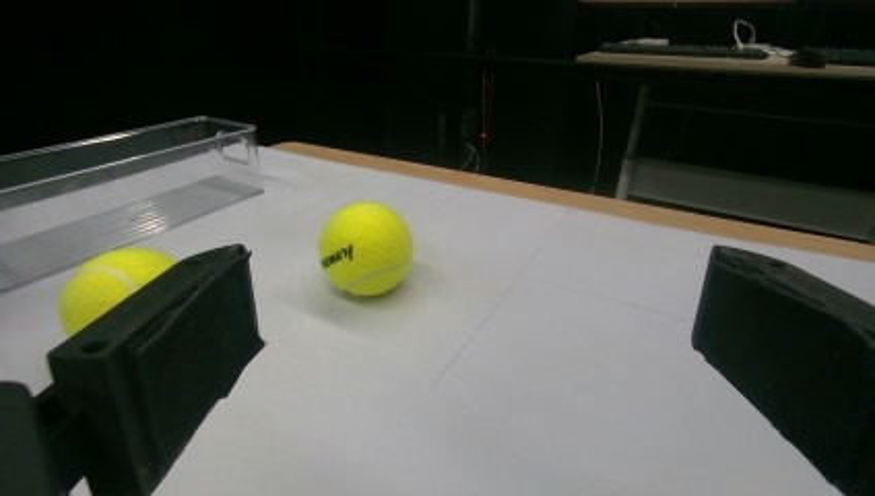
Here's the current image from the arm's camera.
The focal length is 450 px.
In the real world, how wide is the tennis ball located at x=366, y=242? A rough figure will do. approximately 6 cm
